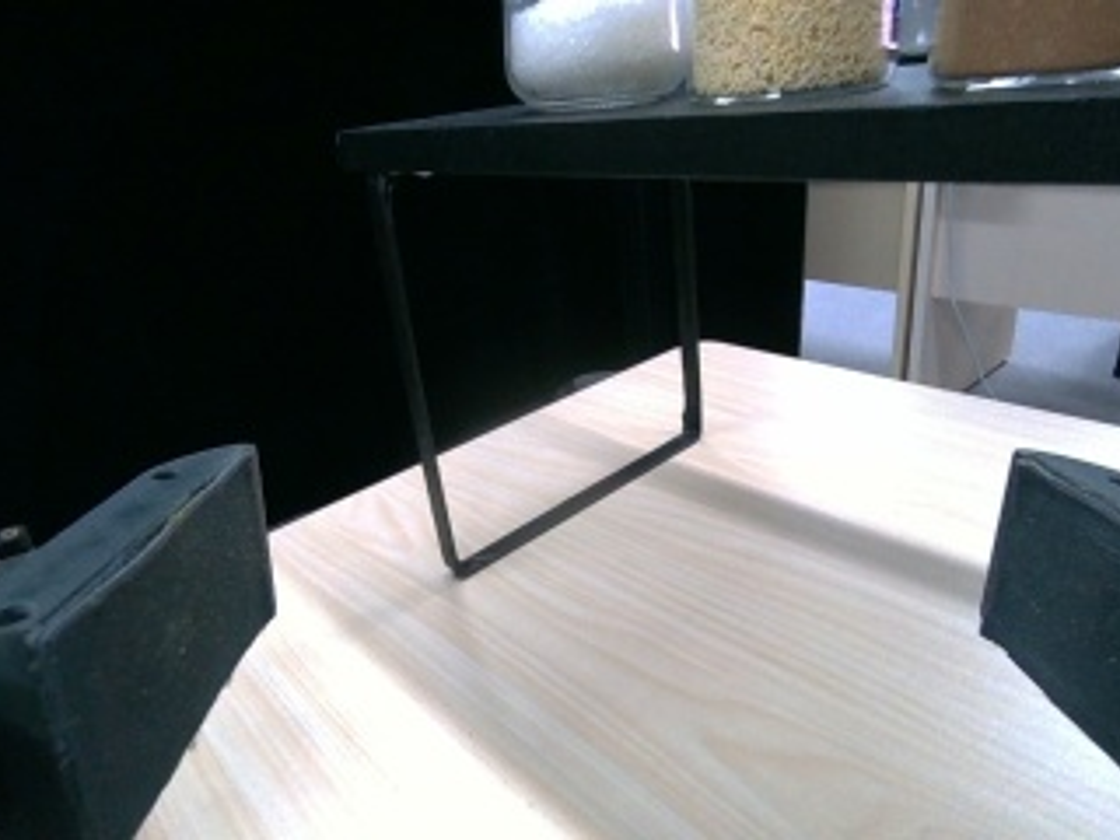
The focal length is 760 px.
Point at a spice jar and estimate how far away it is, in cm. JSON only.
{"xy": [778, 47], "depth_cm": 20.0}
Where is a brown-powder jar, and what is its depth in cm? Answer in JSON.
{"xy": [1090, 43], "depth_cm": 15.1}
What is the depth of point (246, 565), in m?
0.086
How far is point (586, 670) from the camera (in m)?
0.323
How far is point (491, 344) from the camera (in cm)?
132.3
